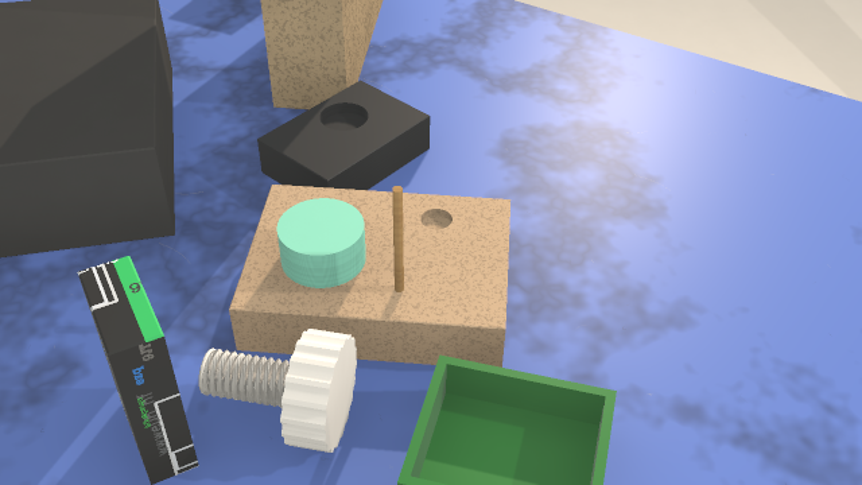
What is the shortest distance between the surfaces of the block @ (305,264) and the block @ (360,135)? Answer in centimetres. 1.0
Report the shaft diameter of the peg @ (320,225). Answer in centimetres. 3.9
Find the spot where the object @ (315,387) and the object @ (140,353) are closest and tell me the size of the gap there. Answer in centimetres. 1.0
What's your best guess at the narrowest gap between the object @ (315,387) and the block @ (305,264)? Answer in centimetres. 1.3
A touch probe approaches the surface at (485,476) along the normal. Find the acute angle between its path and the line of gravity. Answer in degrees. 0
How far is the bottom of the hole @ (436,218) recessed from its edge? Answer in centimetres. 0.4
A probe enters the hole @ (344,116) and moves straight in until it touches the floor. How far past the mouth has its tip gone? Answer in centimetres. 0.7
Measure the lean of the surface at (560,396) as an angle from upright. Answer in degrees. 0
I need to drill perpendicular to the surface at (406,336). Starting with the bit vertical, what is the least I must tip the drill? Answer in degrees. 90
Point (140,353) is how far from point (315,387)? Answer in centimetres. 6.7
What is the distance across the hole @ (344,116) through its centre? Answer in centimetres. 2.8
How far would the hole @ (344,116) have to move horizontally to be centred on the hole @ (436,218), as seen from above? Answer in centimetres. 10.6
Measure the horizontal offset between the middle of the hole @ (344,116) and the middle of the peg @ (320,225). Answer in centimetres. 12.1
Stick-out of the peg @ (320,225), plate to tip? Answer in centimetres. 2.0
